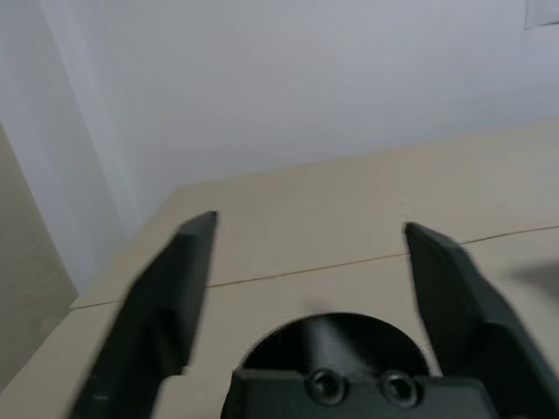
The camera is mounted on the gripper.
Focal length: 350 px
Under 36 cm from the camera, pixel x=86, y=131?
no
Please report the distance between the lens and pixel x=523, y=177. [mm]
540
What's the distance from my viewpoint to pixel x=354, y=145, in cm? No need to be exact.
86
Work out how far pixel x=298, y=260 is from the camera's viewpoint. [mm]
462
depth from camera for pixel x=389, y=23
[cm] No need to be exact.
77
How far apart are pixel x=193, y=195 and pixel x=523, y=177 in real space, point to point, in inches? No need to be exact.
26
